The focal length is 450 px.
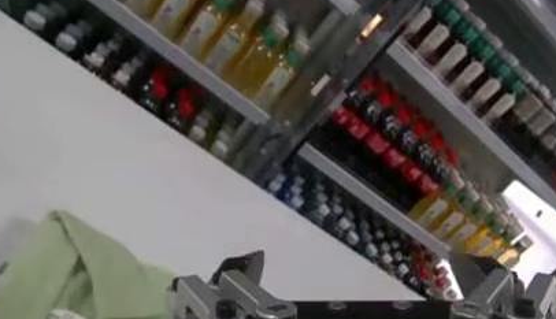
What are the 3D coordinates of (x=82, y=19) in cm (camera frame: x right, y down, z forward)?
(-49.9, -36.2, 122.7)

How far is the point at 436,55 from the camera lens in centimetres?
117.8

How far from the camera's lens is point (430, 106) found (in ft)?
4.929

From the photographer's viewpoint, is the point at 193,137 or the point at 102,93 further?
the point at 193,137

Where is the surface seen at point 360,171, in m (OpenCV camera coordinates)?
(0.240, 0.035, 1.281)

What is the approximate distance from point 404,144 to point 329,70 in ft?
1.127

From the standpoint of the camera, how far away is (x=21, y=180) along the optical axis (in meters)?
0.386

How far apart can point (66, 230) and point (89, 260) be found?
0.030 meters

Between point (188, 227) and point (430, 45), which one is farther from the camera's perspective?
point (430, 45)

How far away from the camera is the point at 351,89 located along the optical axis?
1.067m

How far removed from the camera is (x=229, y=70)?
3.729 feet

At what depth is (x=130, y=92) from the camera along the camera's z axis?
115.8 cm

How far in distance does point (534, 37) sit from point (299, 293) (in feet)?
3.985

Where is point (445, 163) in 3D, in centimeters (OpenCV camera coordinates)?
(49.3, 1.2, 127.7)

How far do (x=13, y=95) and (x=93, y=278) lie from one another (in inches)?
8.27

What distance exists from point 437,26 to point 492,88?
0.808 feet

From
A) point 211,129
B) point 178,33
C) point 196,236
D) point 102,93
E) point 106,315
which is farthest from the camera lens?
point 211,129

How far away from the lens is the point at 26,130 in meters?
0.432

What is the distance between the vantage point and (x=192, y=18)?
1.088 metres

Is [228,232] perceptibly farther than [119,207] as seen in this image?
Yes

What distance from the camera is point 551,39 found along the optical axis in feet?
3.921

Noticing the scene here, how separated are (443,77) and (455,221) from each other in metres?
0.455

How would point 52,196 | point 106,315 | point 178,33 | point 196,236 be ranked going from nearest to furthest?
1. point 106,315
2. point 52,196
3. point 196,236
4. point 178,33
